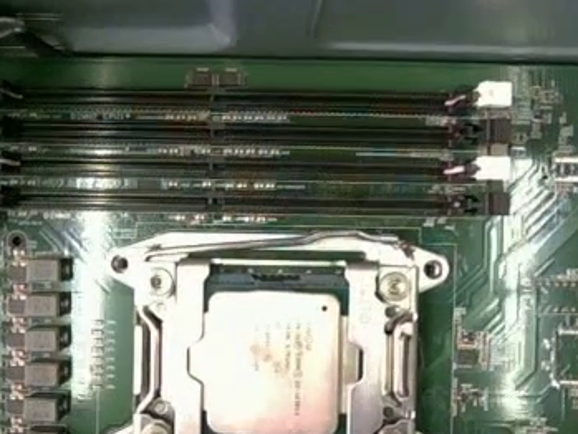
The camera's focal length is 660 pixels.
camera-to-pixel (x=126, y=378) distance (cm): 19.5
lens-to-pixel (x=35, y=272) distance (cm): 18.9
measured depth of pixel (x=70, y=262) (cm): 19.5
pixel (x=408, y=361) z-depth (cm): 19.2
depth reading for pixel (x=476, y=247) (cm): 20.0
